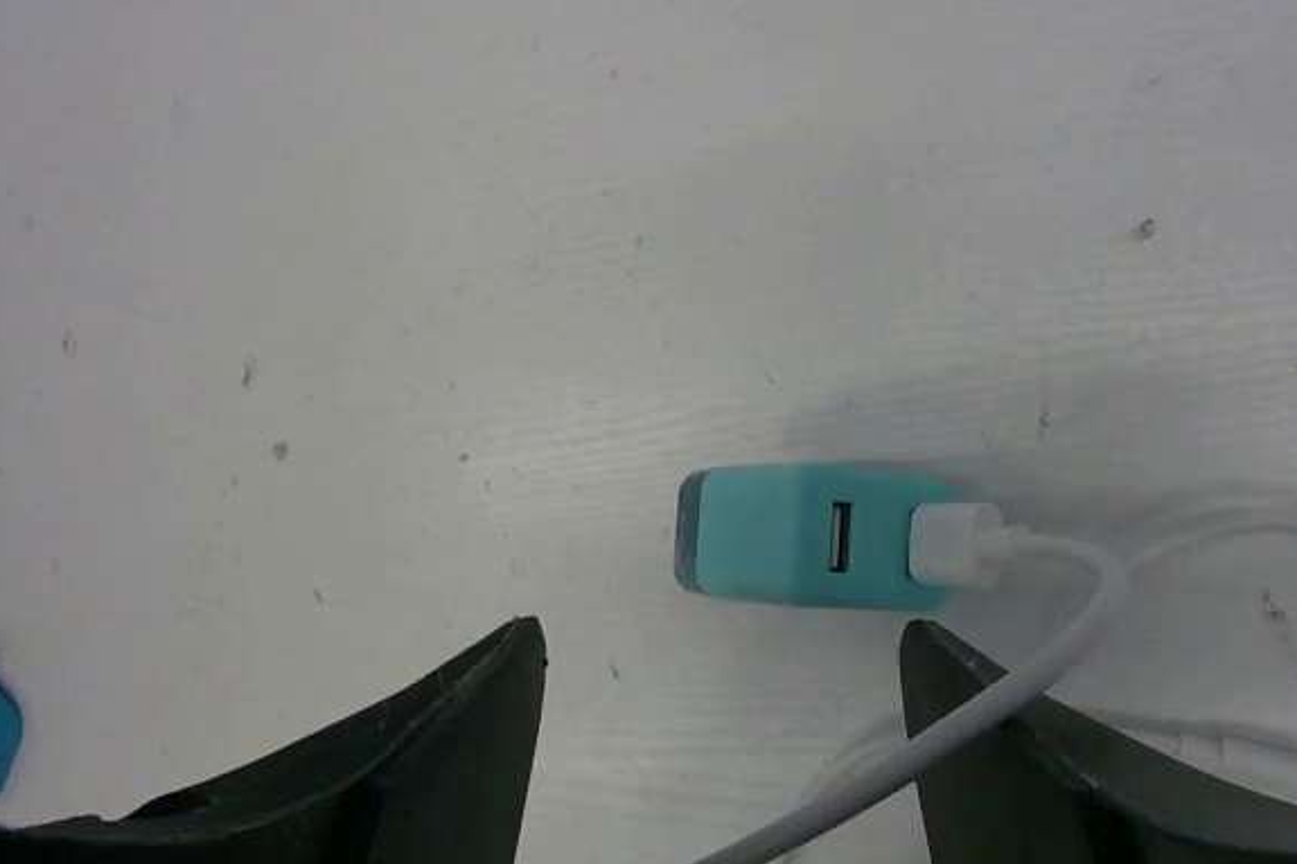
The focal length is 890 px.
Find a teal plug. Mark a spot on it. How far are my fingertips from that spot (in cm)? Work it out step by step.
Where the fingertips would meet: at (720, 642), depth ≈ 14.9 cm
Teal plug: at (772, 533), depth ≈ 16.8 cm
Forward = object depth − fingertip depth = 16.8 − 14.9 = 1.9 cm
Right of the fingertips ≈ 1.0 cm
Down from the fingertips ≈ -1.8 cm
Total distance = √(forward² + right² + down²) = √(1.9² + 1.0² + (-1.8)²) = 2.8 cm
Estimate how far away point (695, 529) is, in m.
0.180
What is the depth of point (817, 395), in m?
0.207
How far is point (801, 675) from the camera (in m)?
0.216
